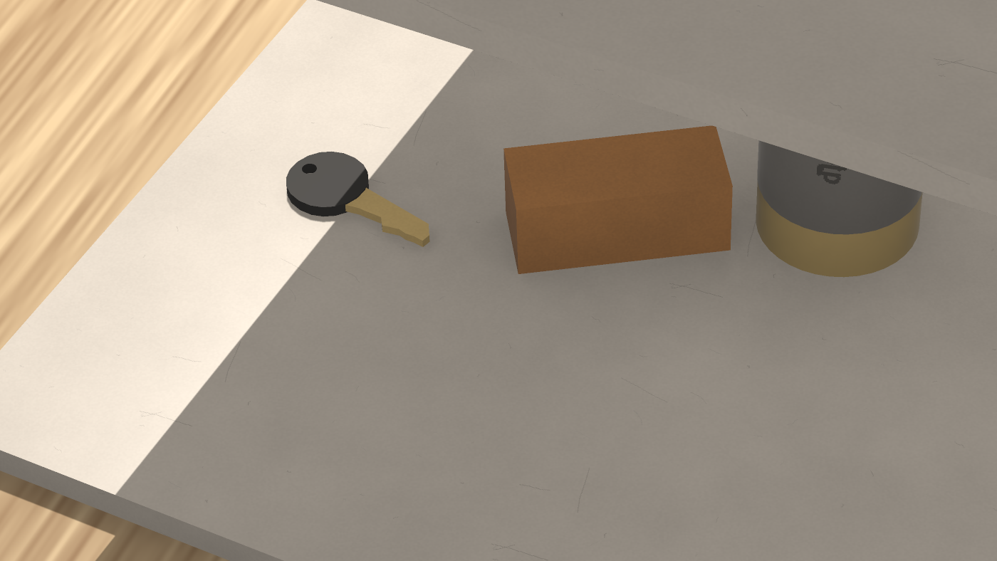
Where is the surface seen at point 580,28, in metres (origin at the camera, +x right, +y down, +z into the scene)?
(0.015, -0.047, 0.587)

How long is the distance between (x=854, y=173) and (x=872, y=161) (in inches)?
8.37

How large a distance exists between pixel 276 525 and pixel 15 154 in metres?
0.163

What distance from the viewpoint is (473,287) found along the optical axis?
2.635ft

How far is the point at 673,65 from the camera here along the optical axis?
57.9cm

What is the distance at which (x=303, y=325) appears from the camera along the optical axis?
31.29 inches

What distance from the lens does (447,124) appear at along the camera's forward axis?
2.784 feet

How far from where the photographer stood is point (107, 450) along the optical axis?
0.766 m

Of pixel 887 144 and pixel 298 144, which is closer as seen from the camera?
pixel 887 144

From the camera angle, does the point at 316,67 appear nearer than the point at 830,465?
No

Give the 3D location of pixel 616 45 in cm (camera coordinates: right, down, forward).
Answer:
(2.2, -4.4, 58.4)

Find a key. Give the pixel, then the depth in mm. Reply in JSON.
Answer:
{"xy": [347, 193], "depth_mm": 825}

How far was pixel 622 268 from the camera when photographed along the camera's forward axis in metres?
0.807

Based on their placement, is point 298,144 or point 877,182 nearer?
point 877,182

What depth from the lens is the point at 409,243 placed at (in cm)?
81.5

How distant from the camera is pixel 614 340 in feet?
2.586

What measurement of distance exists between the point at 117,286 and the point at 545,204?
0.112 metres

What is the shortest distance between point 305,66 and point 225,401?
0.127m
